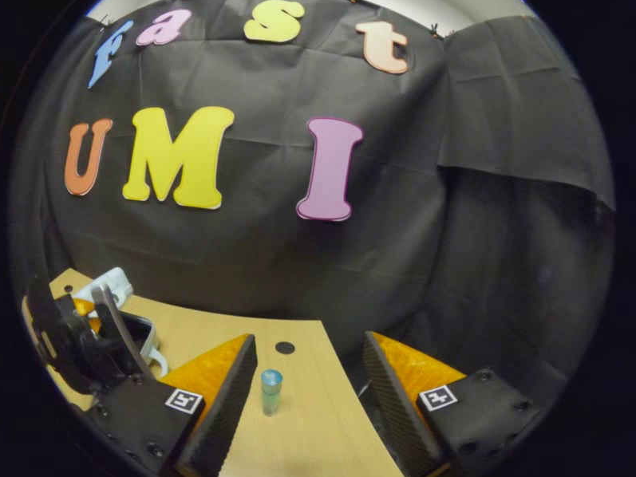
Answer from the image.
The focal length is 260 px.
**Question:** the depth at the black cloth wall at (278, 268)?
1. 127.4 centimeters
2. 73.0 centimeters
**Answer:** 2

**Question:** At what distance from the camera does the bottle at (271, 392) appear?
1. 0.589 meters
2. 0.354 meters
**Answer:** 2

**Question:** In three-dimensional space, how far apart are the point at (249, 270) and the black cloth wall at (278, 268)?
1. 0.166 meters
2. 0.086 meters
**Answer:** 2

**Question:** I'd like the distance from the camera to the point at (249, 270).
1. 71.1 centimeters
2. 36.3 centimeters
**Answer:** 1

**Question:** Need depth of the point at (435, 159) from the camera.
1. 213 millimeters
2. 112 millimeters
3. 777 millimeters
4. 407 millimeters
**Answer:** 3

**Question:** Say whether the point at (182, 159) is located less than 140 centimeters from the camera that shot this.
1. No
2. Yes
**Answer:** 2

